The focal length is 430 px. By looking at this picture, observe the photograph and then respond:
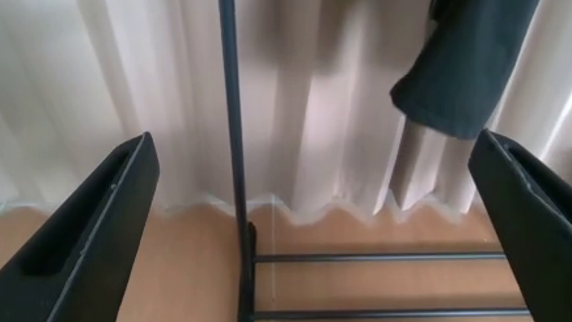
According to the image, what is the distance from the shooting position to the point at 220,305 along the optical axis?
1071mm

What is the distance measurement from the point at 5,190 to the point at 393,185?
113.5 cm

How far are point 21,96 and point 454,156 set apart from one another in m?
1.135

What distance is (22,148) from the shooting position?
115.4 centimetres

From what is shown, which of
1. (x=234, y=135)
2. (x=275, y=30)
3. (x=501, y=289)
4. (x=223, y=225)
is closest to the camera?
(x=234, y=135)

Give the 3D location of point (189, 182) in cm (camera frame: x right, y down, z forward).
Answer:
(-28.4, 6.3, 126.7)

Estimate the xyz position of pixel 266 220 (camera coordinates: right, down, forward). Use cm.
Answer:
(-5.8, 17.8, 128.9)

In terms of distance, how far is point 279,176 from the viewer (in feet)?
4.049

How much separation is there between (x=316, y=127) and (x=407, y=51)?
28.8cm

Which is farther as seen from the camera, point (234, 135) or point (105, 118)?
point (105, 118)

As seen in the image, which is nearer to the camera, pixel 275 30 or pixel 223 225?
pixel 275 30

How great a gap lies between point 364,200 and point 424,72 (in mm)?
836

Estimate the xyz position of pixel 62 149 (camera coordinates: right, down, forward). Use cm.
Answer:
(-60.8, -3.1, 116.4)

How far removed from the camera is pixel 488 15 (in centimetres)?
40.0

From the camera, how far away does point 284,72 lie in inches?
39.85

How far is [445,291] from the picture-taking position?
3.605 feet

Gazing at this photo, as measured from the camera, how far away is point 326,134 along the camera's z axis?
1.121 meters

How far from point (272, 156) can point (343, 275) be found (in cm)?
37.4

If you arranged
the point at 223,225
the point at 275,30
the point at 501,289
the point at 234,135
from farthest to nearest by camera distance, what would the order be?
the point at 223,225, the point at 501,289, the point at 275,30, the point at 234,135

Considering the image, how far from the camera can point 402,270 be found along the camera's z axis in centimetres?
114.7

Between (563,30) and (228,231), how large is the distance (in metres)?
0.981

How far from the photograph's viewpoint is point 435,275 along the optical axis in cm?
113.7
